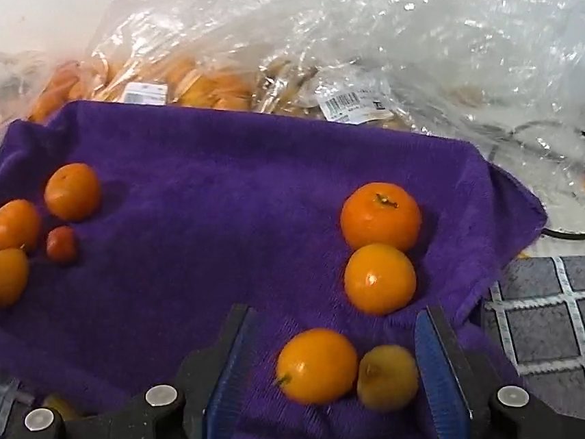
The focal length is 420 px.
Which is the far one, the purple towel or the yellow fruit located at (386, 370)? The purple towel
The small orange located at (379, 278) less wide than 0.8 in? Nope
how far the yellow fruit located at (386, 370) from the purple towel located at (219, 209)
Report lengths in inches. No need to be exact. About 6 in
